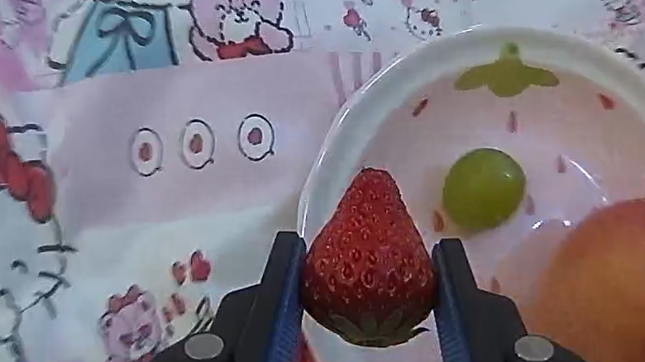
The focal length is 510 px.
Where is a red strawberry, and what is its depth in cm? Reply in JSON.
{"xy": [368, 259], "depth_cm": 10.6}
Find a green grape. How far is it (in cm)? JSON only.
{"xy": [484, 188], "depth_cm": 18.9}
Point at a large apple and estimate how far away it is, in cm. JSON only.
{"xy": [641, 288], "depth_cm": 14.0}
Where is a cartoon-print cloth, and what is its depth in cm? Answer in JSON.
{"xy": [116, 172], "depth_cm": 18.3}
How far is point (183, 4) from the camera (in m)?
0.200
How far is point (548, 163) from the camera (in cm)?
22.3
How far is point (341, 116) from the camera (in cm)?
18.9
